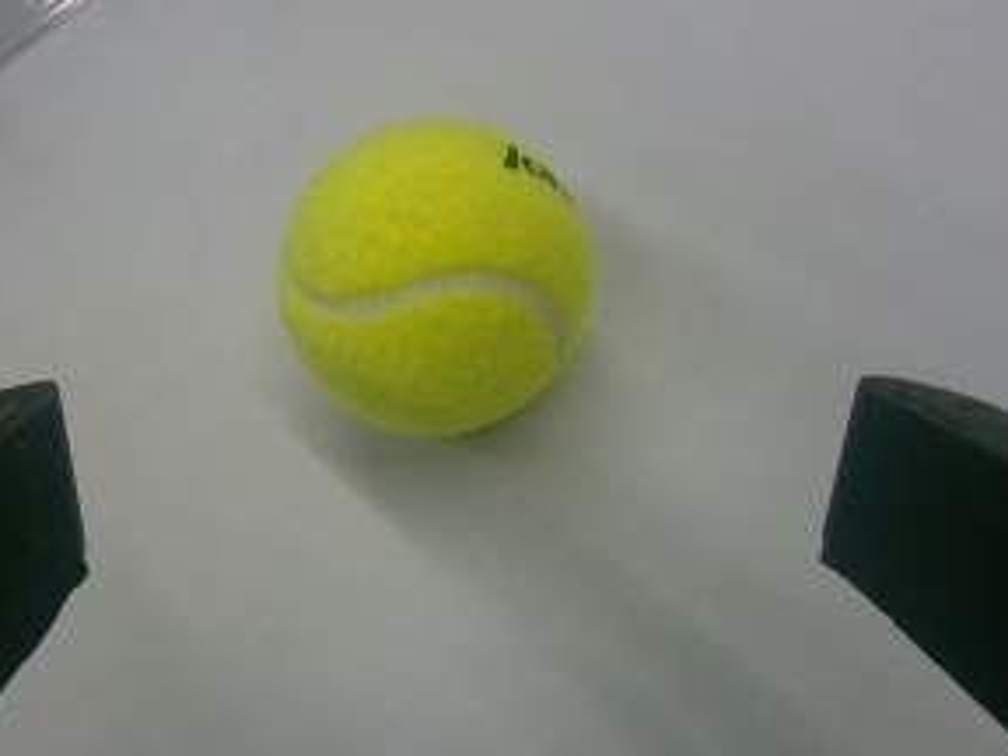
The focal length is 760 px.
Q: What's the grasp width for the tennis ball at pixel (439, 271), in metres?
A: Maybe 0.06m.
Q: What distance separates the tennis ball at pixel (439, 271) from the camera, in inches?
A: Maybe 5in.
